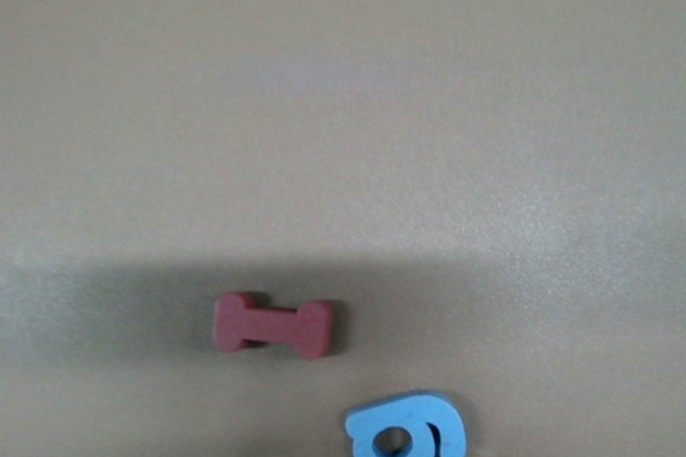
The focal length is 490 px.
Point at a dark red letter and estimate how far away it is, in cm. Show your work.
Position in the image: (274, 323)
Edge pixels: (214, 319), (330, 331)
Span in pixels = √((330 − 214)² + (331 − 319)²) = 117 px
Actual span ≈ 3.3 cm
Depth = focal length × actual span ÷ span in pixels = 490 × 3.3 ÷ 117 = 13.8 cm
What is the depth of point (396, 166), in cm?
14.7
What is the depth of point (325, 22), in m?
0.146
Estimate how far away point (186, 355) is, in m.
0.148
